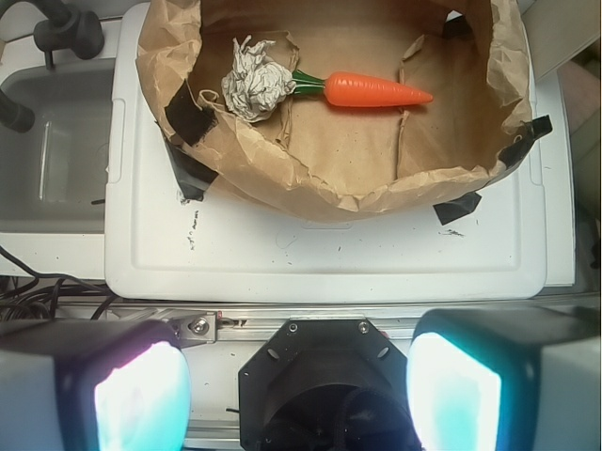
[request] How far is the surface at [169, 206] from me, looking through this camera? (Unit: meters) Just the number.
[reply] 0.284
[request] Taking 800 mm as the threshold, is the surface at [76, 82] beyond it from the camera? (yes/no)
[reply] no
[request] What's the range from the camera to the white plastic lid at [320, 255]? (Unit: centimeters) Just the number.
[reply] 28.0
